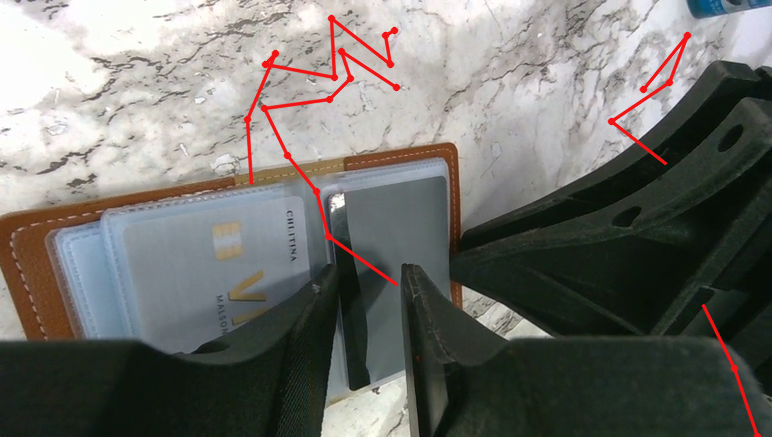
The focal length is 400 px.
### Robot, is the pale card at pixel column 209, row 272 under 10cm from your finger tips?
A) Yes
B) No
A

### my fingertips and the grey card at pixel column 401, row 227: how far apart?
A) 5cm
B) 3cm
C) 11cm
B

